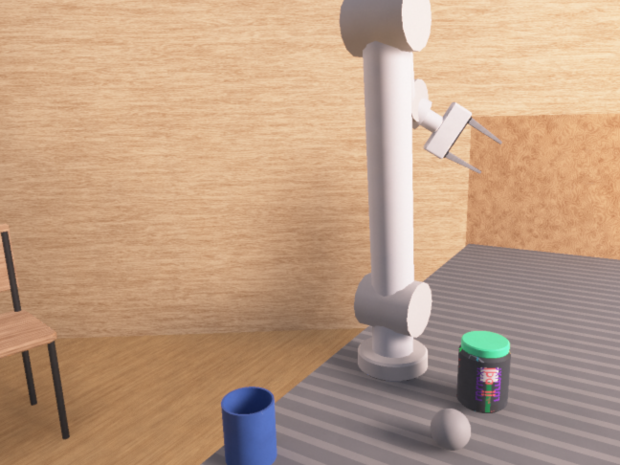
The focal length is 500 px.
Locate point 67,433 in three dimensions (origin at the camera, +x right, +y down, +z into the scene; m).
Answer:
(-0.996, 0.828, 2.066)

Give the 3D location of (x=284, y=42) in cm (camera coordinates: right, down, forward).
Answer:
(-13.4, -101.1, 268.3)

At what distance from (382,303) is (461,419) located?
25.2 centimetres

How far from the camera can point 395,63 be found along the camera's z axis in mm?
783

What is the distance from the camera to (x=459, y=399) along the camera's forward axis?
0.824 metres

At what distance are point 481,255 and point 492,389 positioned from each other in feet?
3.162

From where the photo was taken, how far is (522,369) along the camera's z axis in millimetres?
934

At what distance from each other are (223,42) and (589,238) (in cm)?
201.2

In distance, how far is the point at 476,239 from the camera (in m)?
1.833

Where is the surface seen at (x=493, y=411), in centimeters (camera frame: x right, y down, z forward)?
(29.3, 28.6, 79.4)

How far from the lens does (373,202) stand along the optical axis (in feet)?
2.826

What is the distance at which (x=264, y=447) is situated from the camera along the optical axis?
684 mm

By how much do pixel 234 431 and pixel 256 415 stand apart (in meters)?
0.037

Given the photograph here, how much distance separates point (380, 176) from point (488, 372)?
0.357 metres

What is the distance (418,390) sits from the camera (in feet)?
2.866

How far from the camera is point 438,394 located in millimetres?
860

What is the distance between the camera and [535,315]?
118.3 centimetres
